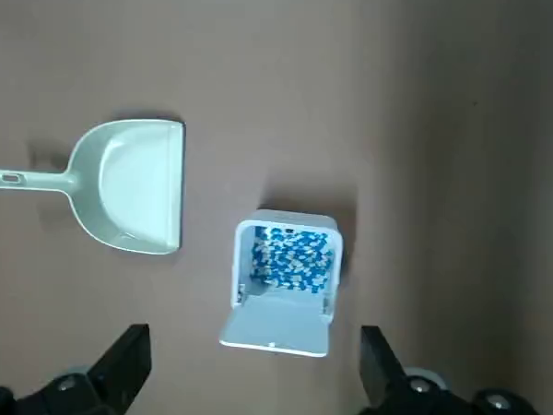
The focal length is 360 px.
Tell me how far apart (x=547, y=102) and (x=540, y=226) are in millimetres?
191

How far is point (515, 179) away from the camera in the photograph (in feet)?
1.841

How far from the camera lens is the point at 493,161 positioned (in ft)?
1.842

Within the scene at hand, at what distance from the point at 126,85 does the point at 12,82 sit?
0.216 m

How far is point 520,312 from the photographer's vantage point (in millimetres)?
594

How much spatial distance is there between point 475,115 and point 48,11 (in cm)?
72.0

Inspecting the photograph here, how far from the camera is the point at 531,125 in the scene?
547 millimetres

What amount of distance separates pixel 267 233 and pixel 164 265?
8.12 inches

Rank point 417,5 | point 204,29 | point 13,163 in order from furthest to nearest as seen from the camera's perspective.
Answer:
point 13,163 → point 204,29 → point 417,5

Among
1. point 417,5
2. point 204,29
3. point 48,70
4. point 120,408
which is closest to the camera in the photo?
point 120,408

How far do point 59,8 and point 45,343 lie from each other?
63.2cm

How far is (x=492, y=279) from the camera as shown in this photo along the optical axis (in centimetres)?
59.1

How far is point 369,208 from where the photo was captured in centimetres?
59.7

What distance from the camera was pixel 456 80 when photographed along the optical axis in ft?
1.800

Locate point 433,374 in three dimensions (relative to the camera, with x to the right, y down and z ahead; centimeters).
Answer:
(28.1, 30.0, 62.9)

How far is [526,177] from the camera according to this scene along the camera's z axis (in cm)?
55.9

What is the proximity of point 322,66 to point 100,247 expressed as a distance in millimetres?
513

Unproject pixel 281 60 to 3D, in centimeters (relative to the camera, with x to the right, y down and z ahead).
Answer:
(0.8, -23.4, 57.4)

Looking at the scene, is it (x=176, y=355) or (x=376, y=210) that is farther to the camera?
(x=176, y=355)

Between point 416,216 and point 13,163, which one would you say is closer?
point 416,216

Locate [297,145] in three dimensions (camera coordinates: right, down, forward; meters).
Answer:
(0.034, -0.102, 0.594)

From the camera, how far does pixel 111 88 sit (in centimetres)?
61.6

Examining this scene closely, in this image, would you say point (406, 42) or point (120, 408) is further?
point (406, 42)
